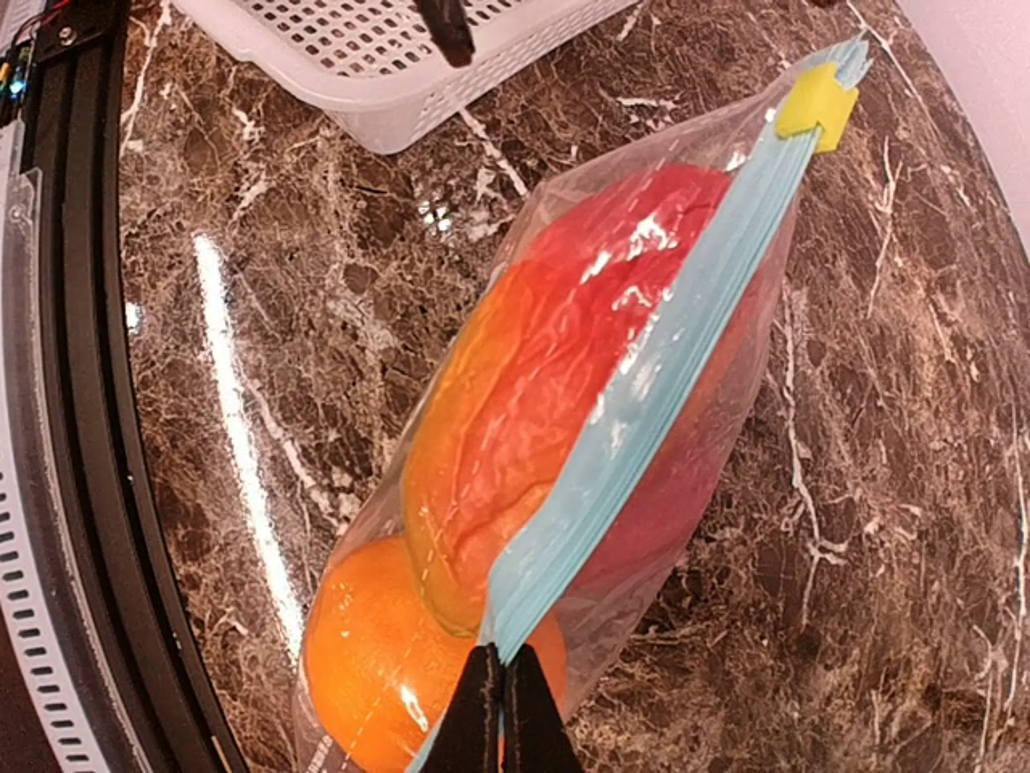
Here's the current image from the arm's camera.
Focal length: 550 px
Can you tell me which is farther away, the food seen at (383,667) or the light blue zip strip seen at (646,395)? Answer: the food
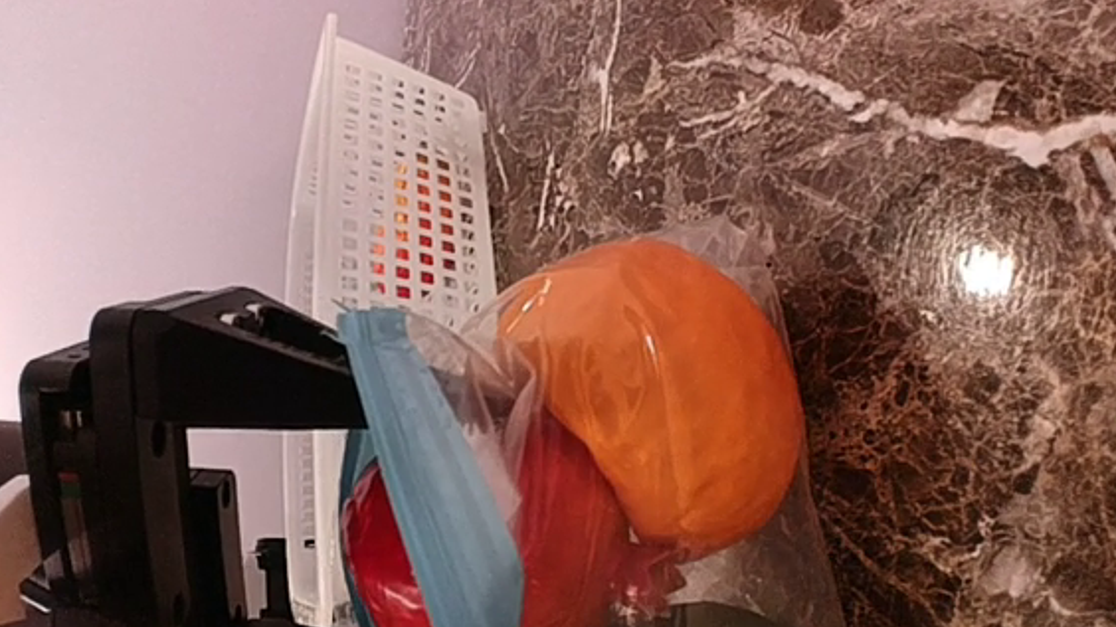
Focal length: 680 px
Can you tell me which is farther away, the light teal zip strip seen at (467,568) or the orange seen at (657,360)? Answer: the orange
